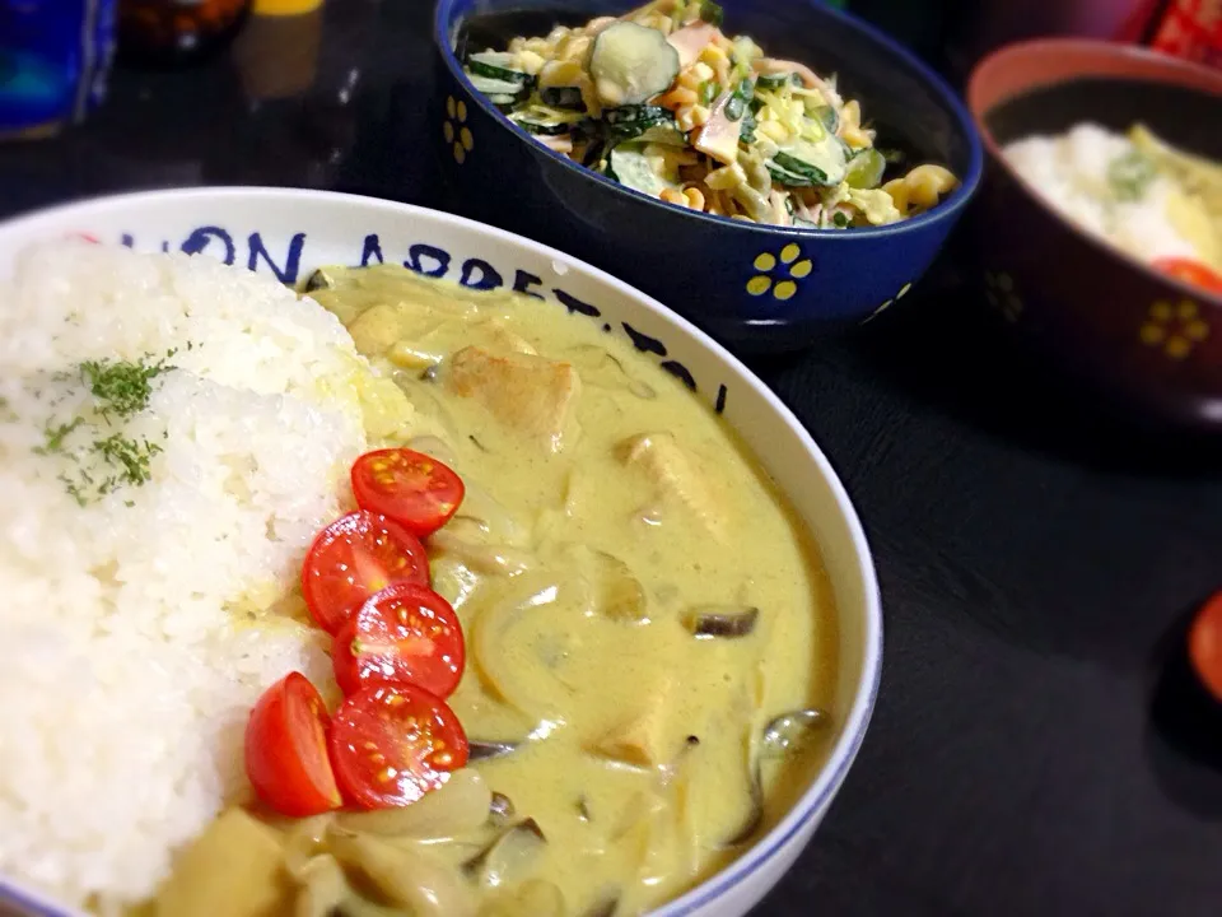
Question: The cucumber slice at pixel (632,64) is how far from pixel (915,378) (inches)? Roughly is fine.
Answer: The segment joining pixel (915,378) and the cucumber slice at pixel (632,64) has a length of 6 in.

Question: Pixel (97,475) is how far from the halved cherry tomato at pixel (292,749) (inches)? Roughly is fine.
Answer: The segment joining the halved cherry tomato at pixel (292,749) and pixel (97,475) has a length of 3 in.

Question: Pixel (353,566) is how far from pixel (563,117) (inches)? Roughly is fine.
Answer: The segment joining pixel (563,117) and pixel (353,566) has a length of 6 in.

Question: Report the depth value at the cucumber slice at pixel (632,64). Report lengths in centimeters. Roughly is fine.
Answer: The camera is separated from the cucumber slice at pixel (632,64) by 42 cm.

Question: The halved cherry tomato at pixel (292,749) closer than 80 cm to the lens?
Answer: yes

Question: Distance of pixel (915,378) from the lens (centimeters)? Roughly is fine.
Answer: Relative to the camera, pixel (915,378) sits at a depth of 49 cm.

